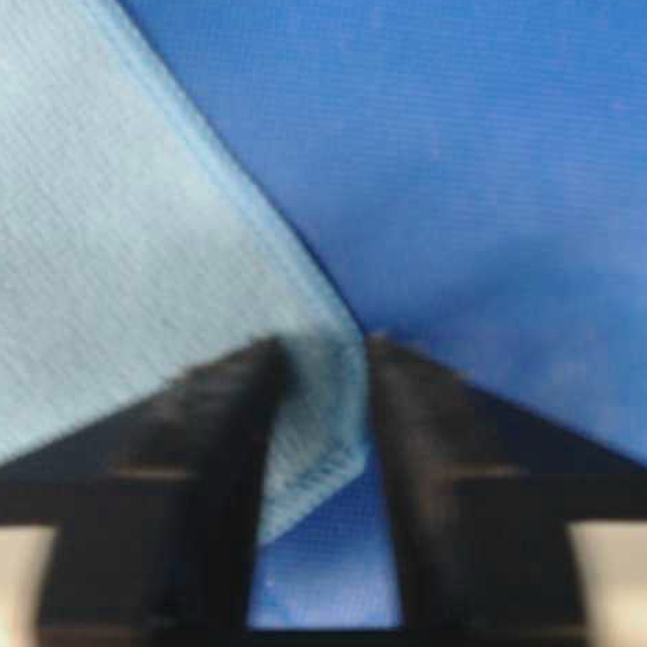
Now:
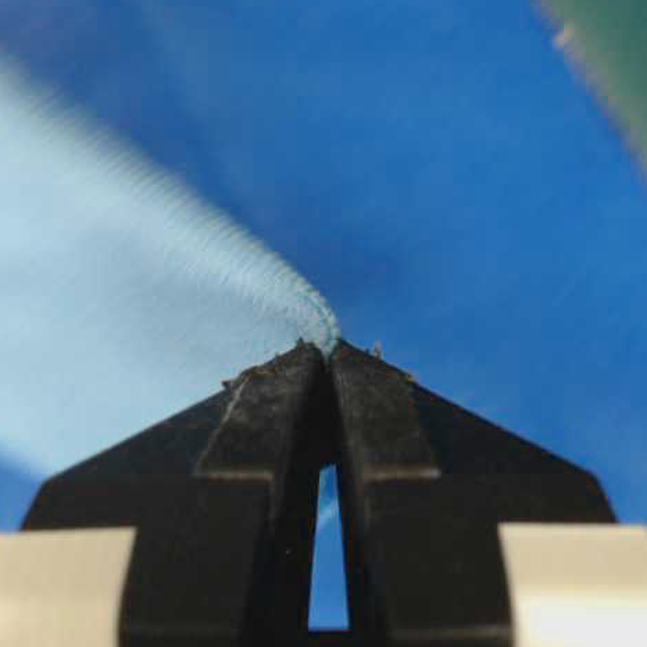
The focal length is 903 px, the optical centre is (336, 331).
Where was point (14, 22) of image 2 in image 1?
out of view
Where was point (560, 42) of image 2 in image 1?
out of view
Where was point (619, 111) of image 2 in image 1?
out of view
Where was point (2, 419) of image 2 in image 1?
out of view
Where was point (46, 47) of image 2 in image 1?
out of view
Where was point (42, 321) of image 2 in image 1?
out of view
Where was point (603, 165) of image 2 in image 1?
out of view
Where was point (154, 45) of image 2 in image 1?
out of view
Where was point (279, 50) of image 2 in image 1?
out of view
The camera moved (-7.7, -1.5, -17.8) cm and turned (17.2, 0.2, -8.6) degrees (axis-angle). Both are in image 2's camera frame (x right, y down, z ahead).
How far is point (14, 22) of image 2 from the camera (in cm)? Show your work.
In image 1: out of view, so can't triangulate
Depth by eye ≈ 36.9 cm
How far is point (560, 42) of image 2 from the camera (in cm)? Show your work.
In image 1: out of view, so can't triangulate
Depth by eye ≈ 39.5 cm
